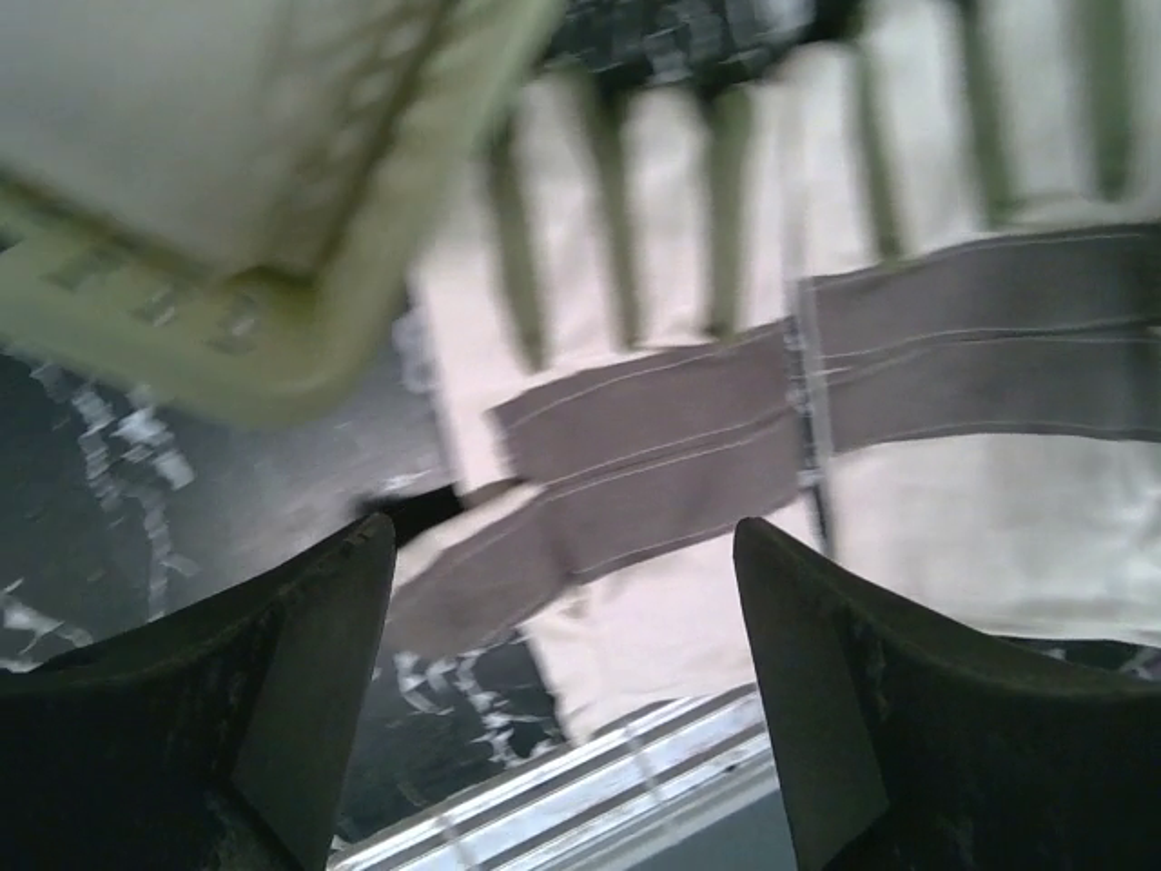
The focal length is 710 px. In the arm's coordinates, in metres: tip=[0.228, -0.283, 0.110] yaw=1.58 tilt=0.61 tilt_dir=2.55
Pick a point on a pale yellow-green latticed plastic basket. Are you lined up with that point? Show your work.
Pale yellow-green latticed plastic basket: pixel (256, 345)
Spot straight below the gripper: (463, 403)
Gap right in the image ≈ -0.055 m
Gap up in the image ≈ 0.038 m
Image right, in the arm's axes = (cos(yaw), sin(yaw)) = (cos(1.58), sin(1.58)) = (-0.009, 1.000)
Image up, in the arm's axes = (-sin(yaw), cos(yaw)) = (-1.000, -0.009)
Move = gap right * image right + gap up * image up = -0.055 * (-0.009, 1.000) + 0.038 * (-1.000, -0.009) = (-0.038, -0.055) m
New position = tip + move = (0.228, -0.283) + (-0.038, -0.055) = (0.190, -0.338) m
Length of the move = sqrt((-0.038)^2 + (-0.055)^2) = 0.067 m
Lined up (within 0.02 m)? 0.067 >= 0.02, so no
